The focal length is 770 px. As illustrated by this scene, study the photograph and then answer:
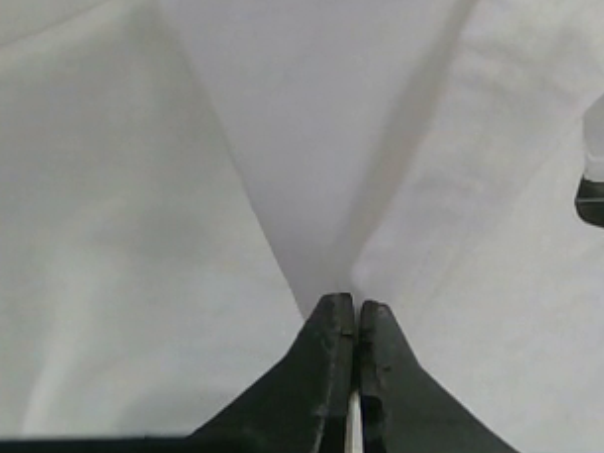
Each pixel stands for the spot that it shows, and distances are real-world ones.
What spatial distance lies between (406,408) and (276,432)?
0.017 m

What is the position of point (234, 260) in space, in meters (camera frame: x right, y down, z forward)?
(-0.019, 0.010, 0.227)

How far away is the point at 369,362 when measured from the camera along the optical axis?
107 millimetres

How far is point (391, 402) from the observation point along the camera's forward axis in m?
0.091

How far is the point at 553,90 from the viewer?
235 millimetres

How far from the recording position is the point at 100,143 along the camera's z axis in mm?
209

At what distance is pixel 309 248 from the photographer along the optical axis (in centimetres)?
21.6

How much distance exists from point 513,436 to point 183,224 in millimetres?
143

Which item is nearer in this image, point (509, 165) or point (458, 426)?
point (458, 426)

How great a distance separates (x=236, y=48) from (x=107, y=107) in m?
0.038

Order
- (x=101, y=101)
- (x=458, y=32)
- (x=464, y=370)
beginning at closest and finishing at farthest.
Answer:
(x=101, y=101) → (x=458, y=32) → (x=464, y=370)

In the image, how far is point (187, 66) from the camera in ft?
0.689

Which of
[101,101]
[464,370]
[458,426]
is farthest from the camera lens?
[464,370]

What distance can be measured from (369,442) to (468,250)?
0.169 m

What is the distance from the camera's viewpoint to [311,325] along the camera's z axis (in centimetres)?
12.6

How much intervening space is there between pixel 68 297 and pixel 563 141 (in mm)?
160

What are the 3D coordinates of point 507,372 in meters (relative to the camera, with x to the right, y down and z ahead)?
(0.072, 0.051, 0.265)

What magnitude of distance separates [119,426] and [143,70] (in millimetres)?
102

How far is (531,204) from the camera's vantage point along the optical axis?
251 mm

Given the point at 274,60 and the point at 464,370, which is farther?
the point at 464,370

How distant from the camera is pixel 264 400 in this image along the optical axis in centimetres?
9.3

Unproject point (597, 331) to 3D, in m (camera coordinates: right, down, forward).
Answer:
(0.107, 0.038, 0.272)

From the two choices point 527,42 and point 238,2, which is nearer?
point 238,2
